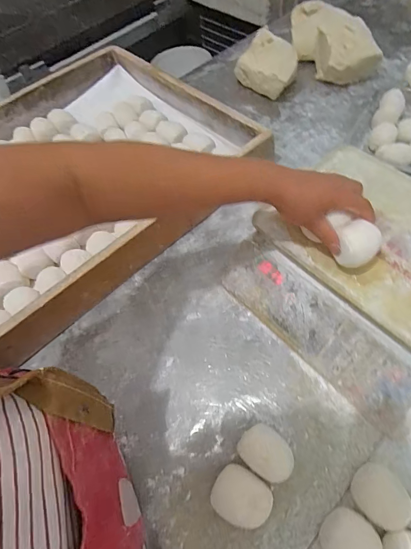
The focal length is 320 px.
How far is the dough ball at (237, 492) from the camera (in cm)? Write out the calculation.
Edges: (215, 480), (269, 516)
Real size ≈ 7.6 cm
Apparent size = √((269 - 215)² + (516 - 480)²) = 65 px
Distance from the camera = focal length · real size / apparent size = 320 · 7.6 / 65 = 37.4 cm
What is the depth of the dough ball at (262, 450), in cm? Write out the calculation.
Edges: (244, 432), (289, 477)
Real size ≈ 7.8 cm
Apparent size = √((289 - 244)² + (477 - 432)²) = 64 px
Distance from the camera = focal length · real size / apparent size = 320 · 7.8 / 64 = 39.0 cm
